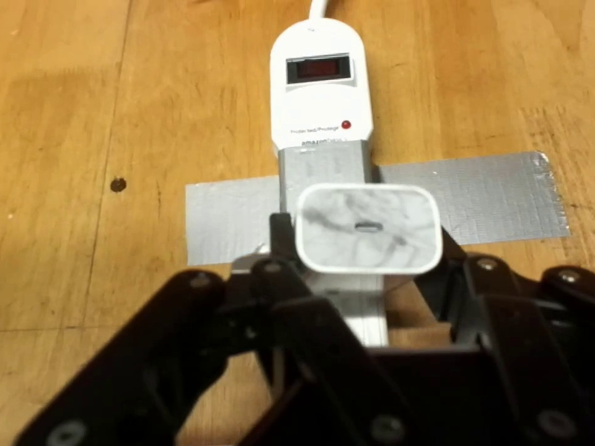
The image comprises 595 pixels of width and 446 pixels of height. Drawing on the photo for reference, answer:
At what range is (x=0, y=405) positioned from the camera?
0.715 ft

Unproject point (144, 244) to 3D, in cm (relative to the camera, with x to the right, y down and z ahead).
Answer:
(-8.2, 1.2, 24.3)

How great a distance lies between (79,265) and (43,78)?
13.7 centimetres

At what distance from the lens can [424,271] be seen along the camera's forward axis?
0.14m

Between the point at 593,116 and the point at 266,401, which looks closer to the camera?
the point at 266,401

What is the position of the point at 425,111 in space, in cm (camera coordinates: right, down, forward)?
(7.1, -6.2, 25.6)

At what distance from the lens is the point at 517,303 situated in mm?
105

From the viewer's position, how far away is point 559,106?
249 mm

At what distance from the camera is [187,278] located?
11.4 cm

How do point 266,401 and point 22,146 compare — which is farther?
point 22,146

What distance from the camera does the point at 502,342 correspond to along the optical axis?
3.54 inches

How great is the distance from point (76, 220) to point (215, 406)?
130 mm

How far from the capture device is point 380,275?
141 millimetres

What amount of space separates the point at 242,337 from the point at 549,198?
18.4cm

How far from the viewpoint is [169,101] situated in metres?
0.28

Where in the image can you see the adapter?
[322, 93]

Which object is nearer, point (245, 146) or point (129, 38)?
point (245, 146)

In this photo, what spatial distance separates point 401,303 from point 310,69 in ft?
0.41
